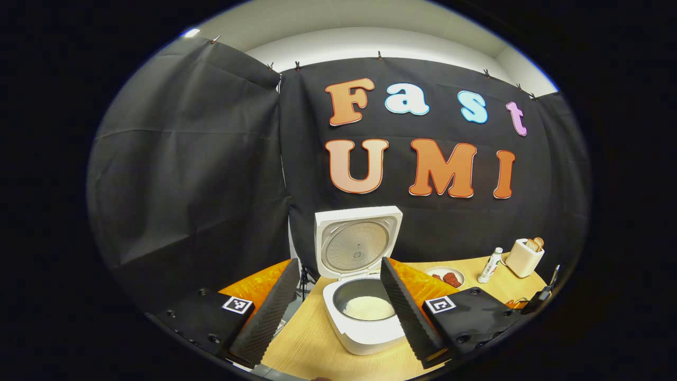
(1) Give me the range from the camera to the spot at pixel (446, 208). [centimetres] Roughly is fine. Number only.
Solution: 75
(2) What margin of depth does the spot at pixel (472, 161) have over the spot at pixel (212, 106), in centimetres? Roughly is fine. Number only.
Solution: 22
(3) Of the two, the spot at pixel (199, 217) and the spot at pixel (408, 86), which one is farther back?
Solution: spot at pixel (408, 86)
(4) I want to know how far the spot at pixel (472, 161) is from the spot at pixel (210, 202). [centimetres] Roughly is fine. Number only.
Solution: 120
(5) nearer the camera? the spot at pixel (210, 202) or the spot at pixel (307, 261)
Solution: spot at pixel (210, 202)
(6) Please estimate how far the spot at pixel (307, 261) lies from the spot at pixel (212, 106). [centimetres] Roughly is fine. Number only.
Solution: 114
(7) how far away is the spot at pixel (408, 86) from the spot at pixel (446, 208)
[centimetres] Roughly is fine. Number only.
Solution: 77
